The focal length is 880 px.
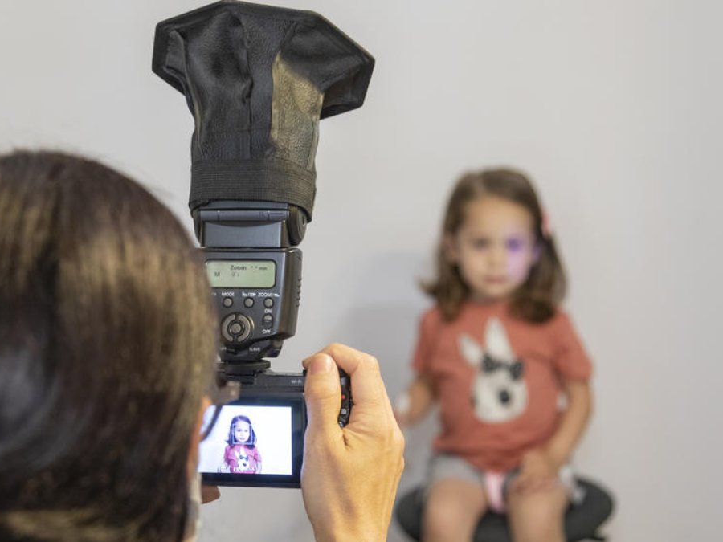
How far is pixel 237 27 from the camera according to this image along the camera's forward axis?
853 millimetres

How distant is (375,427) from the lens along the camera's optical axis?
29.3 inches

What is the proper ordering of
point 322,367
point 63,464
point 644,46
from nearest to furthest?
point 63,464 → point 322,367 → point 644,46

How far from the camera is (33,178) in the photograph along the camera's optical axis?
45 centimetres

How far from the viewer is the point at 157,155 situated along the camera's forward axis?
2.10m

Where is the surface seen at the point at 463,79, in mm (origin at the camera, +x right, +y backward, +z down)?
(234, -2044, -441)

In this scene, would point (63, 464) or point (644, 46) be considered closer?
point (63, 464)

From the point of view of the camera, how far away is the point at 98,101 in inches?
83.0

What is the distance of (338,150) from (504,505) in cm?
88

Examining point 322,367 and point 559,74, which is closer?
point 322,367

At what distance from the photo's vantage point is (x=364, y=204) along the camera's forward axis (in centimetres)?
209

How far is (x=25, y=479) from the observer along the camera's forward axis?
400mm

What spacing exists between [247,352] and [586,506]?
3.54 ft

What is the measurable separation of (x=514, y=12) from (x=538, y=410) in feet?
2.94

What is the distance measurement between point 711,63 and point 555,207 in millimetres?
451

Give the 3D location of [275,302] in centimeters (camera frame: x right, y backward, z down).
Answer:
(-8, -84, 3)

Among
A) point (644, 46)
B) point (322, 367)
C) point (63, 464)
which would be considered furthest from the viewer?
point (644, 46)

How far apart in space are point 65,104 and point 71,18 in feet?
0.67

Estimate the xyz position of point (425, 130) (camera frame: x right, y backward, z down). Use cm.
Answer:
(15, -207, -33)

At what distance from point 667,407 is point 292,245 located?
143cm

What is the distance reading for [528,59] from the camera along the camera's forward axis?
2.02 m

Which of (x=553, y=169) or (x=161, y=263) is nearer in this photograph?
(x=161, y=263)

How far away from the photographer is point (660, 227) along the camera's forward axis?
202cm
